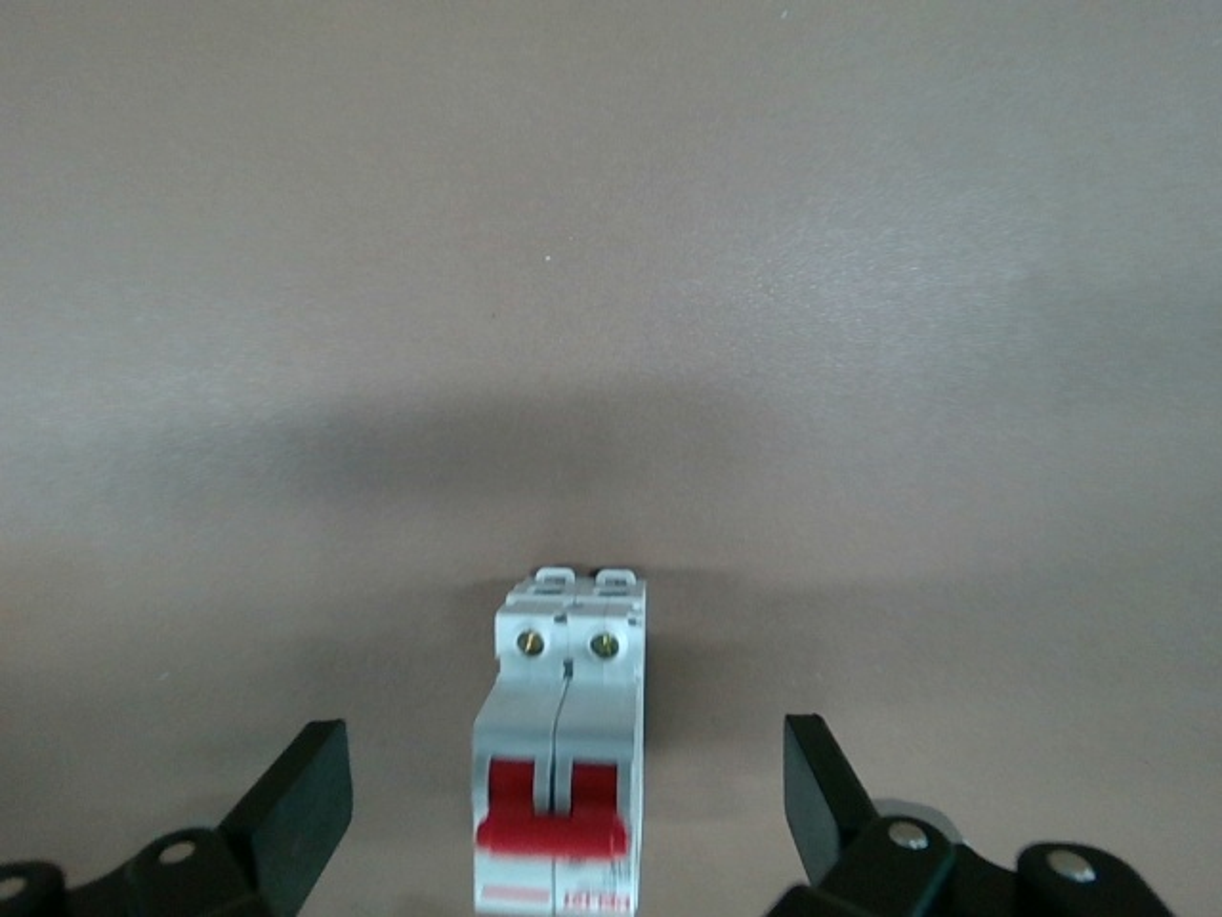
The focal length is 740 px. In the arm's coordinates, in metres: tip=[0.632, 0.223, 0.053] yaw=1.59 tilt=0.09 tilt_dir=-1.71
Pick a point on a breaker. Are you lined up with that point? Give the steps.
Breaker: pixel (558, 736)
Where the gripper would land: (567, 730)
Error right in the picture ≈ -0.002 m
Error up in the picture ≈ 0.001 m
Picture right, in the arm's axes = (cos(yaw), sin(yaw)) = (cos(1.59), sin(1.59)) = (-0.019, 1.000)
Picture up, in the arm's axes = (-sin(yaw), cos(yaw)) = (-1.000, -0.019)
Move = error right · picture right + error up · picture up = -0.002 · (-0.019, 1.000) + 0.001 · (-1.000, -0.019) = (-0.001, -0.002) m
Goal = tip + move = (0.632, 0.223) + (-0.001, -0.002) = (0.631, 0.221) m
Distance to move = √((-0.001)² + (-0.002)²) = 0.002 m
Lined up (within 0.02 m)? 0.002 < 0.02, so yes
